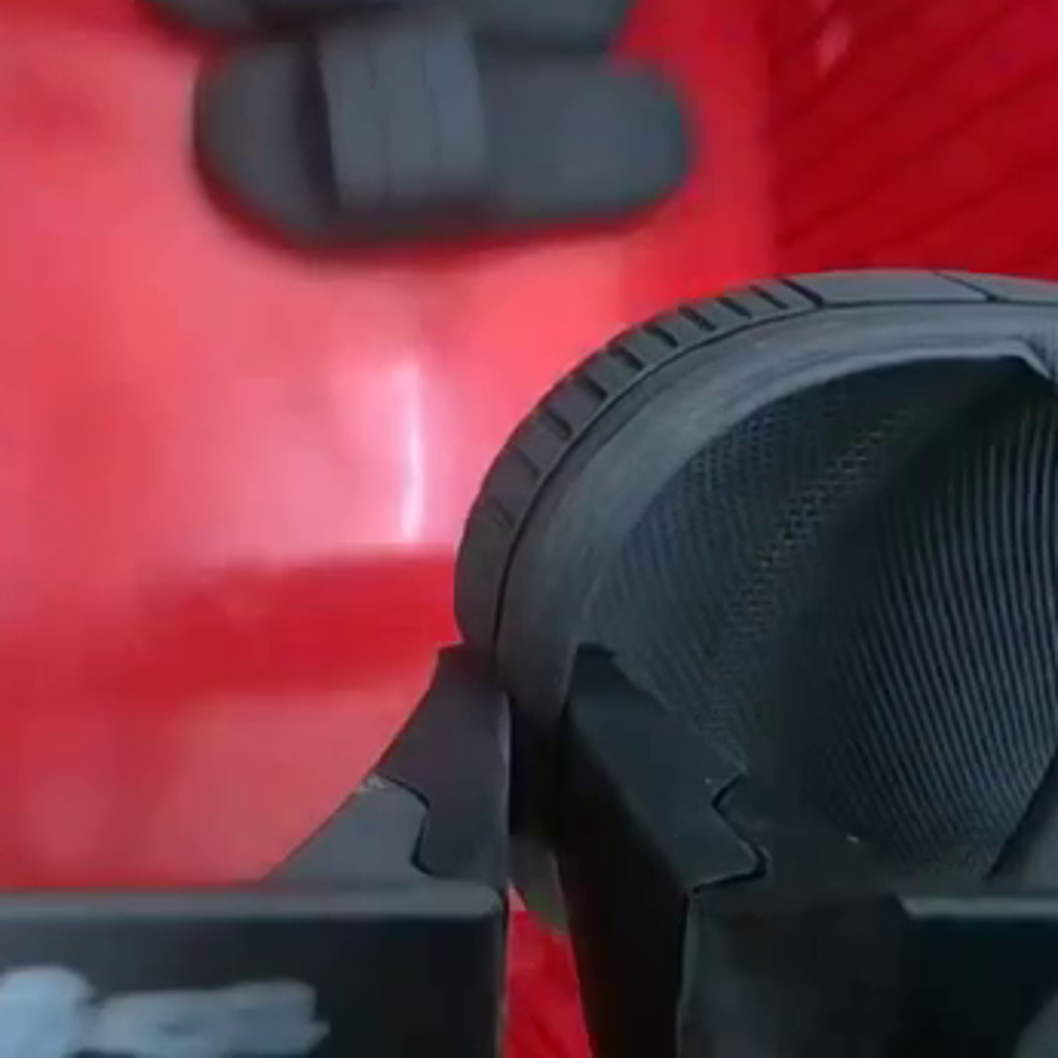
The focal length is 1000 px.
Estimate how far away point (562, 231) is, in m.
0.513
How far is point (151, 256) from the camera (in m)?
0.455
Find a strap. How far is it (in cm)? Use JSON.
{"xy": [400, 65], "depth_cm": 43.2}
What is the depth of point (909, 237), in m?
0.449
